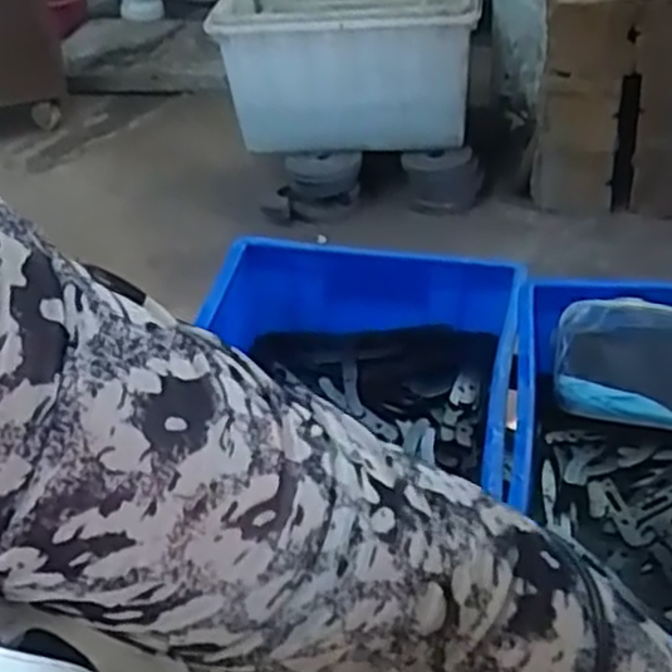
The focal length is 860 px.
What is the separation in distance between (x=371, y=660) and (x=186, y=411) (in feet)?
0.317

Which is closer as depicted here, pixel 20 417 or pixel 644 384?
pixel 20 417

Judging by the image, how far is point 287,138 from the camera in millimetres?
2363

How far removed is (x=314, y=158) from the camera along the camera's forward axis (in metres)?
2.388

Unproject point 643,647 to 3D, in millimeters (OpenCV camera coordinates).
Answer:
(100, 101, 264)

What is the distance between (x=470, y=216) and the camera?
2438 mm

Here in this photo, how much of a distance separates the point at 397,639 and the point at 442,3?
2.104m

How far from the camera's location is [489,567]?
254mm

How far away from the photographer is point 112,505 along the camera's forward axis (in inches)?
8.01

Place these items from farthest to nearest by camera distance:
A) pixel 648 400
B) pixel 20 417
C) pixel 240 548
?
pixel 648 400, pixel 240 548, pixel 20 417

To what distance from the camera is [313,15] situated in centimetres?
220.0

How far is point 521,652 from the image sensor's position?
0.828ft

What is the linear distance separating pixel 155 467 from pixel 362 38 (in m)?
2.096

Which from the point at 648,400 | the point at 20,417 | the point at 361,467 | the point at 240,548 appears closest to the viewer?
the point at 20,417

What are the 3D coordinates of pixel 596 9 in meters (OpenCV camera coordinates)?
(0.601, -0.747, 1.992)

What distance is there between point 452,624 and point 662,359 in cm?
59.3

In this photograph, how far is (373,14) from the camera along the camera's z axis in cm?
216.2

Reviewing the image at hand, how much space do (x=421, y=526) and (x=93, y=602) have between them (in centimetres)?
9.2

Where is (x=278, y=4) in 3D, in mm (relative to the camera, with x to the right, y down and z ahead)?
(-142, -843, 2281)

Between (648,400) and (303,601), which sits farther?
(648,400)

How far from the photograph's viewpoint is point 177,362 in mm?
223

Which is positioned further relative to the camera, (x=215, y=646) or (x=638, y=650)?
(x=638, y=650)

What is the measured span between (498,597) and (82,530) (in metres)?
0.124
